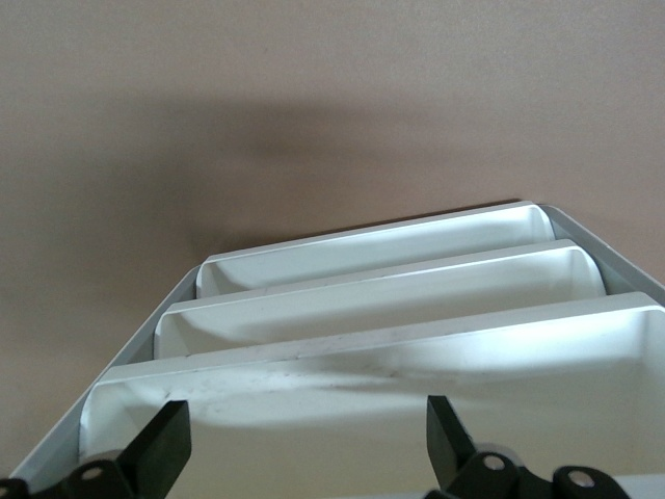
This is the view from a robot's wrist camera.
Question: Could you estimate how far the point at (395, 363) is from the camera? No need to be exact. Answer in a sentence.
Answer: The point at (395, 363) has a depth from the camera of 17 cm.

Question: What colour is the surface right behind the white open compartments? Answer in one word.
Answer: Brown

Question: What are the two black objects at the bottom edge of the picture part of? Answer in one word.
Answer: Gripper

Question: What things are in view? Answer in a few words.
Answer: White open drawers, black gripper fingers, brown surface

